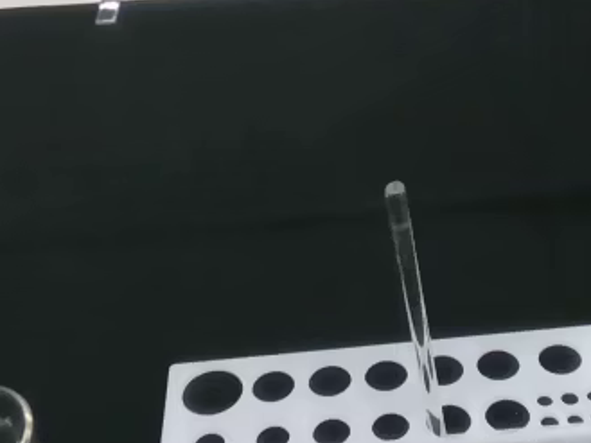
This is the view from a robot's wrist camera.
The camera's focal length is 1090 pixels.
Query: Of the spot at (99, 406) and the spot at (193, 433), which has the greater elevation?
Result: The spot at (193, 433) is higher.
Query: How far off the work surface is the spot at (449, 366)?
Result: Its height is 77 mm.
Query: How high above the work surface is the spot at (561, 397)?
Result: It's 84 mm up.
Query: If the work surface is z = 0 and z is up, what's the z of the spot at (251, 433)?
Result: Its height is 86 mm.
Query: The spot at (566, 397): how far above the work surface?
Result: It's 81 mm up.
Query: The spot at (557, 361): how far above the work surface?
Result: Its height is 72 mm.
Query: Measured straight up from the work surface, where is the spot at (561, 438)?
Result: Its height is 86 mm.
